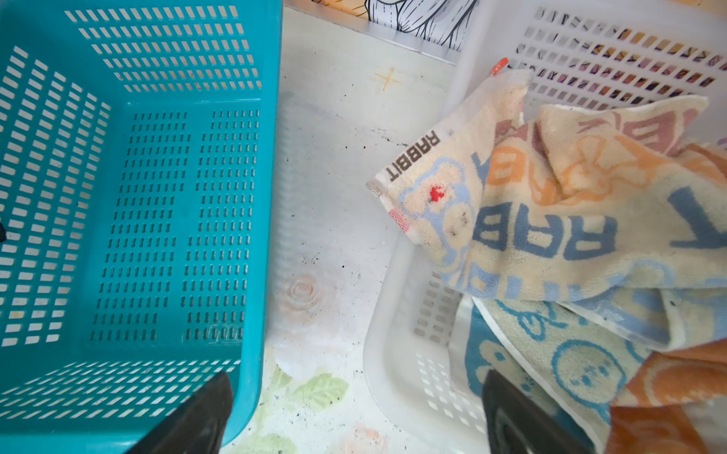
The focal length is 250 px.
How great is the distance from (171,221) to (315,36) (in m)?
0.288

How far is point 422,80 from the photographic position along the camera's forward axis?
1.062 ft

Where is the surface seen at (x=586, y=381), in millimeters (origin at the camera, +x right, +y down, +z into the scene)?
(177, 102, 196)

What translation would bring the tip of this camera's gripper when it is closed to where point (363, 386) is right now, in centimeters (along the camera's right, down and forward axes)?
(0.8, 8.4, 15.6)

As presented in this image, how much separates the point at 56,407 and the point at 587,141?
451mm

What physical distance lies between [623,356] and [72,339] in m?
0.500

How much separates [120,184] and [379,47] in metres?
0.355

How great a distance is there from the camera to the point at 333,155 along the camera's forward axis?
0.304m

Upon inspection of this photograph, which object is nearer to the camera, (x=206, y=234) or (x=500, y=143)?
(x=500, y=143)

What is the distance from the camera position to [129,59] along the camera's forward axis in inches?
10.81

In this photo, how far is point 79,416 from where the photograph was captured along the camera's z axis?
169mm

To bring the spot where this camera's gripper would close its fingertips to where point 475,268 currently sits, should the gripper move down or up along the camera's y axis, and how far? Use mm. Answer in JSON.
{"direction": "up", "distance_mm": 27}

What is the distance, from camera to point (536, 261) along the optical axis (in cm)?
20.3

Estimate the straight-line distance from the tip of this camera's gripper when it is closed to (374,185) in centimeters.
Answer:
11.8

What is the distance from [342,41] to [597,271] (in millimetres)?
366

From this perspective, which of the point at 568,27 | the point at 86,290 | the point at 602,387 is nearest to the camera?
the point at 602,387

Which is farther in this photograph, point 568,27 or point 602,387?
point 568,27

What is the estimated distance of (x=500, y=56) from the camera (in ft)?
0.854

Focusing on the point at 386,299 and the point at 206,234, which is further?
the point at 206,234

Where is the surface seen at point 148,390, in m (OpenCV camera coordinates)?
(-0.163, 0.110, 0.200)

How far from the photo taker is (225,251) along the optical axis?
0.279 m

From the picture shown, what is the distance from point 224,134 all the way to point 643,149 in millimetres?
397

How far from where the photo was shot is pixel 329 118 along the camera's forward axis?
31.5 centimetres

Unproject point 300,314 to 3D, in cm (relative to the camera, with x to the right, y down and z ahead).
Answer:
(-5.9, 7.3, 26.6)

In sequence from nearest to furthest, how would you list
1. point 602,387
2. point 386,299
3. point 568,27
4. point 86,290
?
1. point 386,299
2. point 602,387
3. point 568,27
4. point 86,290

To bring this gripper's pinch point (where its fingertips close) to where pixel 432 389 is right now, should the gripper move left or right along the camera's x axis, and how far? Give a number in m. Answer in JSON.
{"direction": "right", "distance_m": 0.057}

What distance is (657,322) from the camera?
17.2 centimetres
